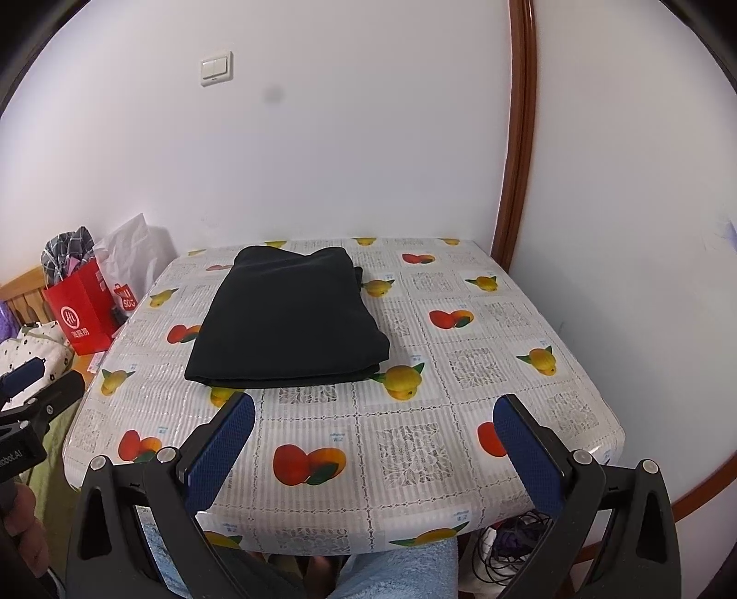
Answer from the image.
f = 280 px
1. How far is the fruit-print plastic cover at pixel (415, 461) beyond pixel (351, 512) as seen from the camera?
Approximately 50 mm.
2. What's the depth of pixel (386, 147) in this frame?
Approximately 639 mm.
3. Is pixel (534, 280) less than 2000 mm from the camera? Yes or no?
Yes.
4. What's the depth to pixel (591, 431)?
Approximately 290 mm.
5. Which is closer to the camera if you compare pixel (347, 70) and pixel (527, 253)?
Pixel (347, 70).
